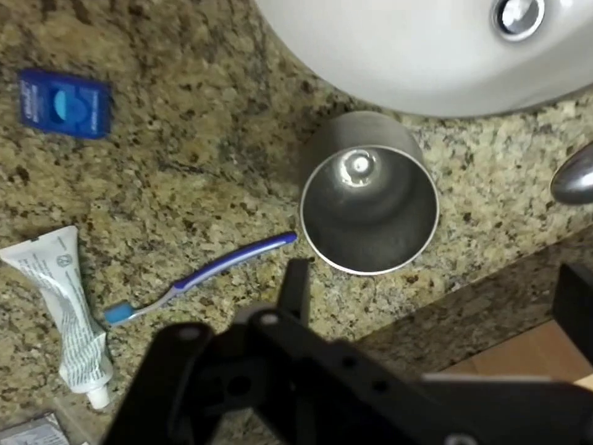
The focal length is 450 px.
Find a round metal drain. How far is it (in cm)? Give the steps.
Location: (513, 25)
Endpoints: (493, 20), (542, 20)
Size in pixels = 542 - 493 = 49 px
Real size ≈ 3.5 cm
Distance from the camera = focal length * real size / size in pixels = 450 * 3.5 / 49 = 32.1 cm
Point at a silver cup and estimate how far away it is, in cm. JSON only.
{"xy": [369, 209], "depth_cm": 33.9}
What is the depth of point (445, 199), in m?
0.371
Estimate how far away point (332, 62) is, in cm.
33.0
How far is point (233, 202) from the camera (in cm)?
36.3
